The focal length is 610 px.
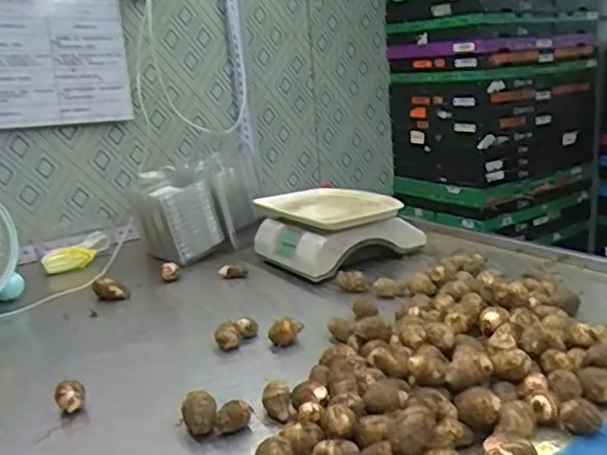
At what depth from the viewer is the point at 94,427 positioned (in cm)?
77.4

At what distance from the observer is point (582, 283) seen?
1045 mm

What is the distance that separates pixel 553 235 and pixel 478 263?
970 millimetres

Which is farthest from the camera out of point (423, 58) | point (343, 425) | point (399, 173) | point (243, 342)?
point (399, 173)

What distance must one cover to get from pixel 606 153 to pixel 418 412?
5.815 ft

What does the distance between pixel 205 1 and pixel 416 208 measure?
866mm

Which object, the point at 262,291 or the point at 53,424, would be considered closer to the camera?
the point at 53,424

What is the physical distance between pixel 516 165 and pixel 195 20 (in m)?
0.997

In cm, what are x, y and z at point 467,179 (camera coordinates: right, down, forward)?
(49.0, -14.2, 180.2)

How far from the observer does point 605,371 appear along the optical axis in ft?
2.283

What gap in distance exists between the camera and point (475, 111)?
1.700m

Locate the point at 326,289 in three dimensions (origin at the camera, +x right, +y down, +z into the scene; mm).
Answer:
(44, 119, 1173)

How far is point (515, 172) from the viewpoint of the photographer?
5.889 feet

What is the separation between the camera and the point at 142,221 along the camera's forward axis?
1.423m

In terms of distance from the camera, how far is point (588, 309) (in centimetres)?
95.1

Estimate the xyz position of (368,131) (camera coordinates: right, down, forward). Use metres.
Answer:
(0.209, -0.308, 1.940)

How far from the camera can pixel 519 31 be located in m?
1.709

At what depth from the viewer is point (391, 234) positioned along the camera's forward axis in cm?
118.6

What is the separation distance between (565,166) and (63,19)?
1.536 meters

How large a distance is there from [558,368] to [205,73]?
1.152 metres

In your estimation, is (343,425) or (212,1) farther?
(212,1)

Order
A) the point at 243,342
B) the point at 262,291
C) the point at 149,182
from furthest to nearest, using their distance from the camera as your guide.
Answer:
the point at 149,182
the point at 262,291
the point at 243,342

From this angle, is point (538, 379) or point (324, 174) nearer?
point (538, 379)
